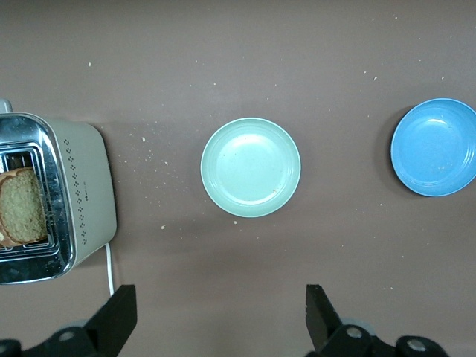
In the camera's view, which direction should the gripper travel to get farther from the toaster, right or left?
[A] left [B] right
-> [B] right
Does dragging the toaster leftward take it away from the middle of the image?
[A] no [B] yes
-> [B] yes
